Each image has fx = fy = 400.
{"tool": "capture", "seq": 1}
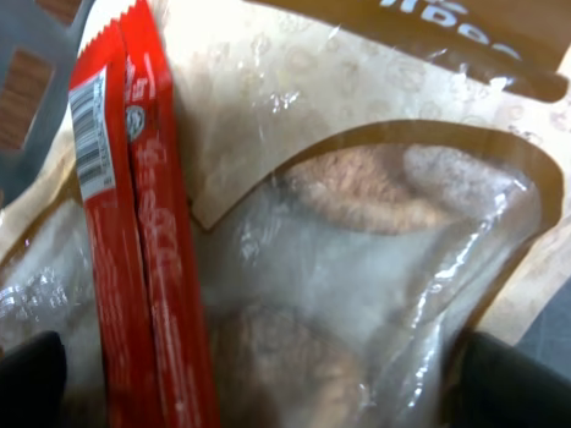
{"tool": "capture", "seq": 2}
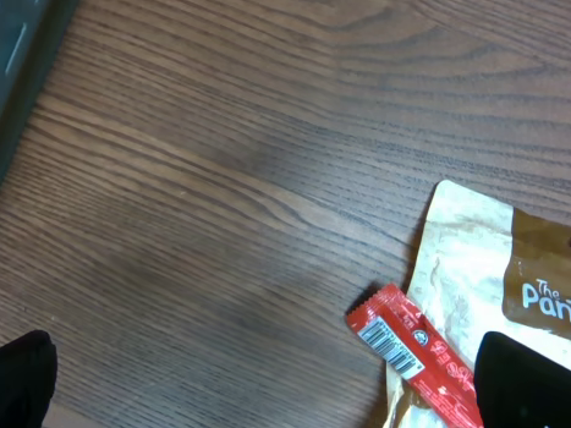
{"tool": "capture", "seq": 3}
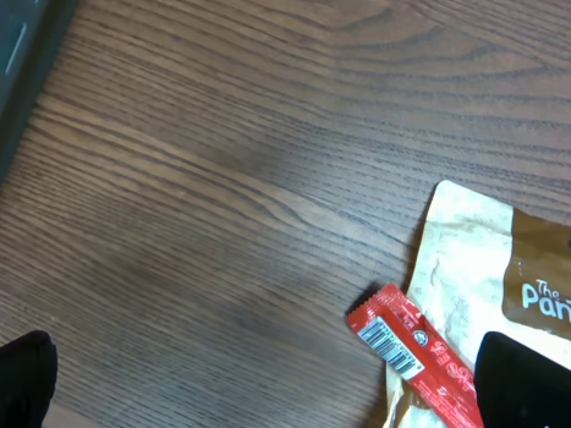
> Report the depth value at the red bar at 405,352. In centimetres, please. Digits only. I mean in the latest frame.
20.6
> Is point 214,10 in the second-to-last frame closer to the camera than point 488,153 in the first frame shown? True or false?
false
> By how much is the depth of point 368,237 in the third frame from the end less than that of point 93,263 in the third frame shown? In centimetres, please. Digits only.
13.5
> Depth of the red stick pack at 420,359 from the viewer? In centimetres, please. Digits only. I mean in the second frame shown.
20.4
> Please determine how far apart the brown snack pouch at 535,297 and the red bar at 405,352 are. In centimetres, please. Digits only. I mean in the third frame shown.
7.0
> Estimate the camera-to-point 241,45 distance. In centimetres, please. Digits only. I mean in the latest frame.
22.9
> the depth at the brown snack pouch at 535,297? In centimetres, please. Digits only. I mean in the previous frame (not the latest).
20.7
